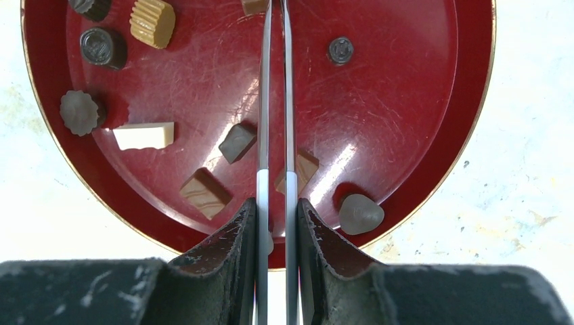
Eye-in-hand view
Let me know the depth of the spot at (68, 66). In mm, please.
Roughly 207 millimetres.
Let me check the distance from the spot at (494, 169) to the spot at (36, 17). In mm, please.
Roughly 345 millimetres.
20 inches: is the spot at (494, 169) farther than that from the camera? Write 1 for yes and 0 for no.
0
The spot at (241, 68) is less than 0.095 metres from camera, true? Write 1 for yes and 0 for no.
0
